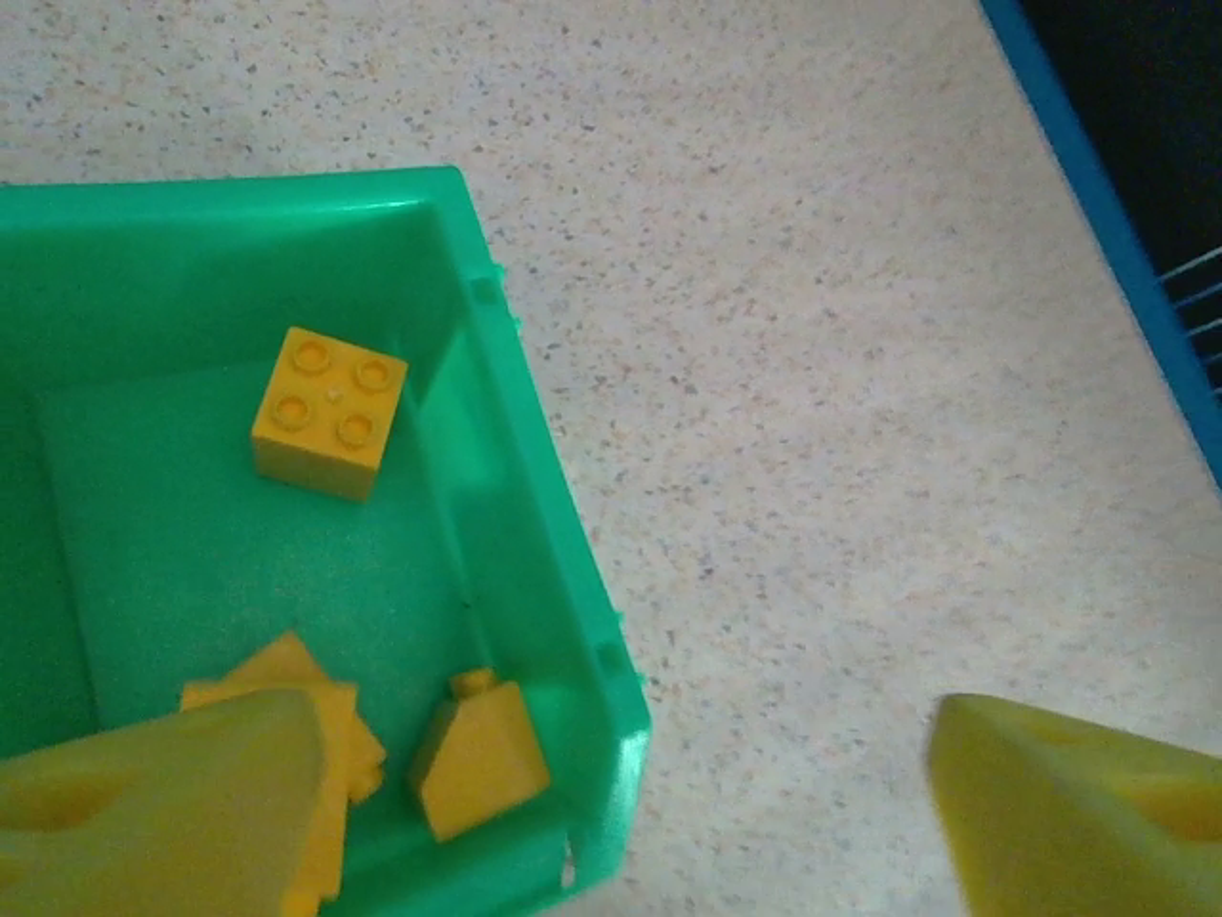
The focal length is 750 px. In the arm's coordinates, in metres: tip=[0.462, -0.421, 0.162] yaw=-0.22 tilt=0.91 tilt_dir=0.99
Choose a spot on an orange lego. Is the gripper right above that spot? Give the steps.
Orange lego: pixel (319, 430)
Where the gripper would land: (447, 733)
Offset right in the picture ≈ -0.039 m
Offset up in the picture ≈ 0.071 m
Picture right, in the arm's axes = (cos(yaw), sin(yaw)) = (cos(-0.22), sin(-0.22)) = (0.976, -0.218)
Picture up, in the arm's axes = (-sin(yaw), cos(yaw)) = (0.218, 0.976)
Move = offset right * picture right + offset up * picture up = -0.039 * (0.976, -0.218) + 0.071 * (0.218, 0.976) = (-0.023, 0.078) m
Target = tip + move = (0.462, -0.421) + (-0.023, 0.078) = (0.439, -0.343) m
Length of the move = sqrt((-0.023)^2 + 0.078^2) = 0.081 m
Lined up (within 0.02 m)? 0.081 >= 0.02, so no
